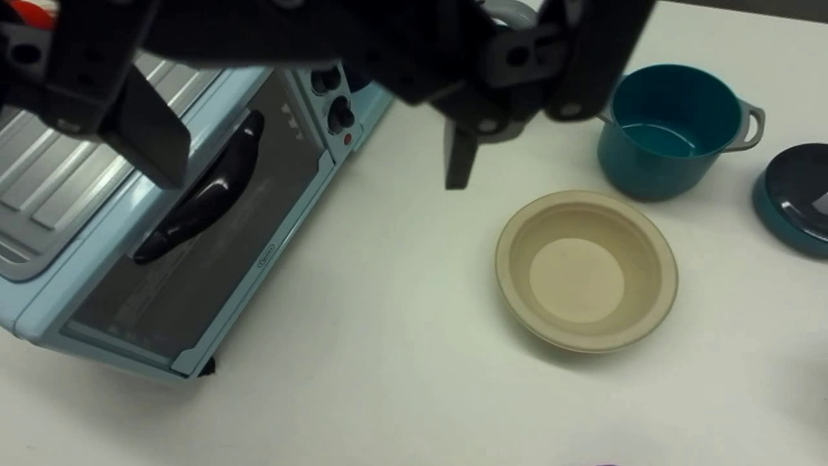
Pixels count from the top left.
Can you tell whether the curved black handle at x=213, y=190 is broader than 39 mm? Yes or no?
No

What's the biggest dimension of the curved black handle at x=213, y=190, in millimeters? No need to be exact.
~112 mm

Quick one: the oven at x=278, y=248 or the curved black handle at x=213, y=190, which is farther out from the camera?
The oven

